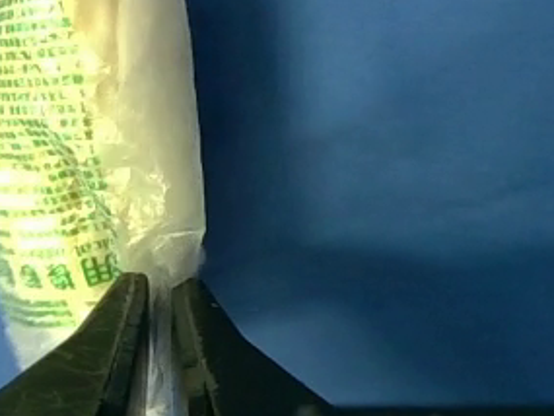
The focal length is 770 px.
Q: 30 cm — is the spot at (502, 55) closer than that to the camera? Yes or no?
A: yes
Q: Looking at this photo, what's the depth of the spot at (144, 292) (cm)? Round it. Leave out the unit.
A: 13
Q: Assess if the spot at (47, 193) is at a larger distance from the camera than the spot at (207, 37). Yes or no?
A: no
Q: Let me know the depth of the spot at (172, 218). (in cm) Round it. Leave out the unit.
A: 13
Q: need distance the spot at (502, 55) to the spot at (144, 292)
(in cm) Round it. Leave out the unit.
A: 7
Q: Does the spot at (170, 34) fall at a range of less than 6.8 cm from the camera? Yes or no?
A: no
